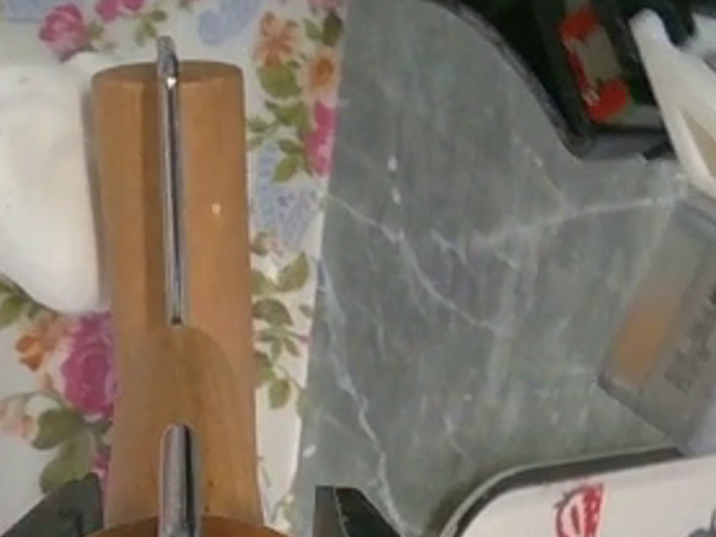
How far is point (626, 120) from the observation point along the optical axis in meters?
0.209

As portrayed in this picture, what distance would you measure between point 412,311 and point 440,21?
0.092 meters

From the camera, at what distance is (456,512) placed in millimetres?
404

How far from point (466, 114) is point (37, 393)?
6.74 inches

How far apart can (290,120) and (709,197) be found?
0.146 meters

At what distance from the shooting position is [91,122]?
0.252 metres

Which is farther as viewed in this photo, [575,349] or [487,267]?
[575,349]

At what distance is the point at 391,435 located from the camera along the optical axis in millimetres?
381

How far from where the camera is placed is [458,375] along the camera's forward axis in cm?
40.0

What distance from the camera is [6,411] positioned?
27.3 cm

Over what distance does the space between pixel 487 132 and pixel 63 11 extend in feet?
0.541

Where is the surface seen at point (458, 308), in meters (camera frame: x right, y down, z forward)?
(0.034, 0.014, 0.392)

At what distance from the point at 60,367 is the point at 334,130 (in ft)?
0.358

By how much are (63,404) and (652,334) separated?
0.155 m

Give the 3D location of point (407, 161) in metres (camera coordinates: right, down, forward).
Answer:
(0.014, -0.033, 0.359)

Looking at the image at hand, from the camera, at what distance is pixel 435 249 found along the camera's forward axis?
37.7 centimetres

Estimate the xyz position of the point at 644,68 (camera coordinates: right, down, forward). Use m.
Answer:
(0.048, -0.034, 0.200)

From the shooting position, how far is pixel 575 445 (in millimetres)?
462

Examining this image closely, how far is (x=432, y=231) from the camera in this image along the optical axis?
374 millimetres
